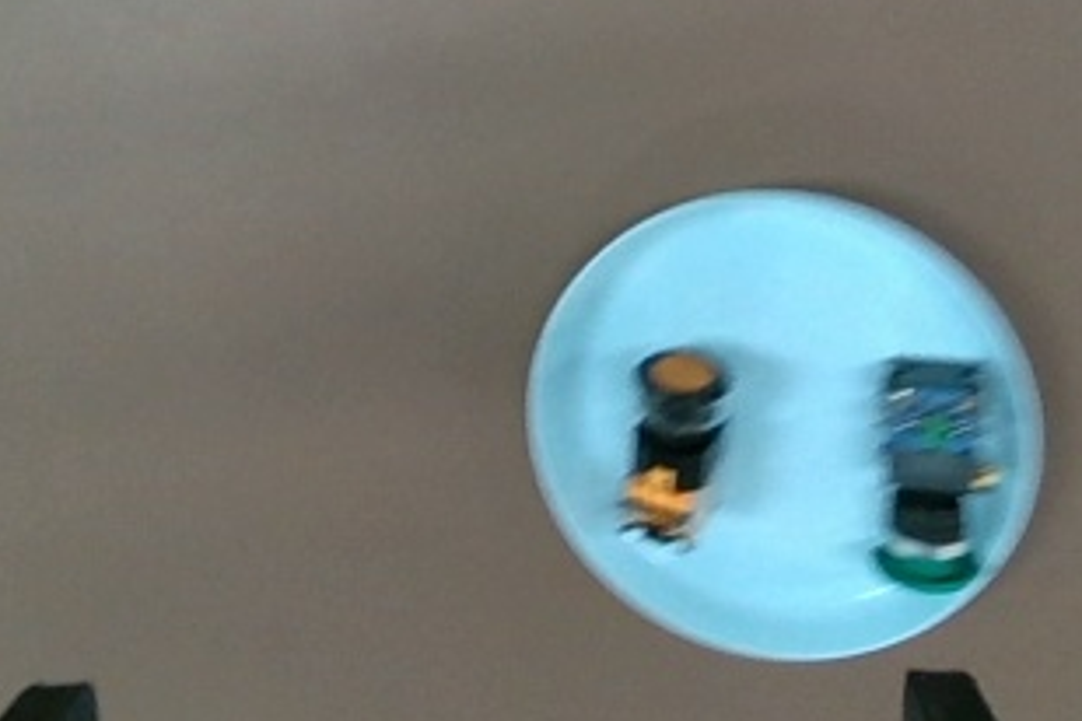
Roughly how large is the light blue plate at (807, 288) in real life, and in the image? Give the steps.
Real span ~ 18.6 cm
Edge pixels: (530, 425), (1041, 425)
Span in pixels = 1041 - 530 = 511 px
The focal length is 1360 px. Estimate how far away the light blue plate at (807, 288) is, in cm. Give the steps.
Distance = focal length * real span / span in pixels = 1360 * 18.6 / 511 = 49.5 cm
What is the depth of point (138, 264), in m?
0.569
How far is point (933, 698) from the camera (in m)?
0.141
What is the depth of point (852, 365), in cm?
49.3
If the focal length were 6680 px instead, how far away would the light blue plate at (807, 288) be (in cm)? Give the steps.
Distance = focal length * real span / span in pixels = 6680 * 18.6 / 511 = 243.1 cm
